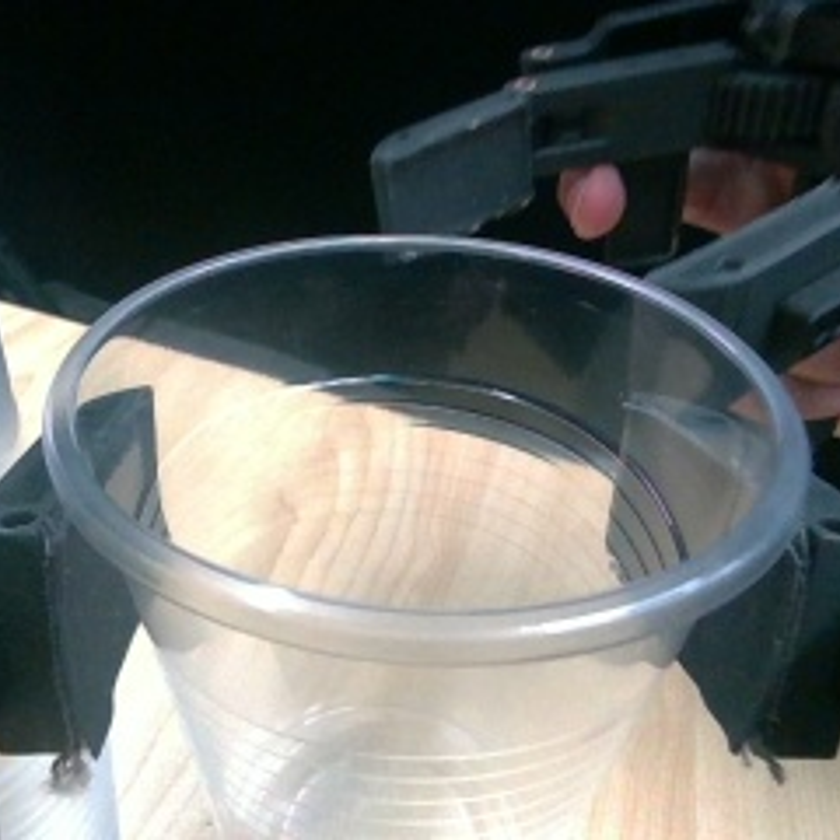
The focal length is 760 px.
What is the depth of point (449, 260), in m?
0.12
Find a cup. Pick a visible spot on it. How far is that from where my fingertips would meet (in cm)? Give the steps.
Where the fingertips would meet: at (383, 470), depth ≈ 11.4 cm
Cup: at (393, 642), depth ≈ 5.8 cm
Ahead = object depth − fingertip depth = 5.8 − 11.4 = -5.6 cm
Right of the fingertips ≈ -0.4 cm
Down from the fingertips ≈ 0.9 cm
Straight-line distance = √(ahead² + right² + down²) = √((-5.6)² + (-0.4)² + 0.9²) = 5.7 cm
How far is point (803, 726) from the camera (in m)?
0.08
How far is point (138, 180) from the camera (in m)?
1.30
